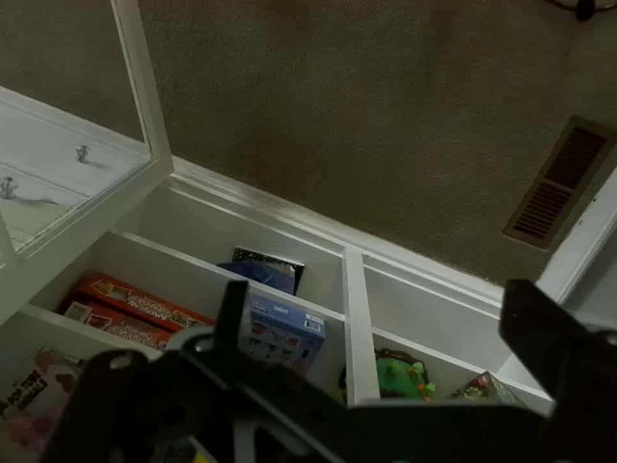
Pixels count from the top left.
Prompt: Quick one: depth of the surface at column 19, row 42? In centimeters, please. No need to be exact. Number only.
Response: 104

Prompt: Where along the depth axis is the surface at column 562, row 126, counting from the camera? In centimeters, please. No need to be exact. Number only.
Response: 117

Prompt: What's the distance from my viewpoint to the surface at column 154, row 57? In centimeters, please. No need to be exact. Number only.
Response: 115

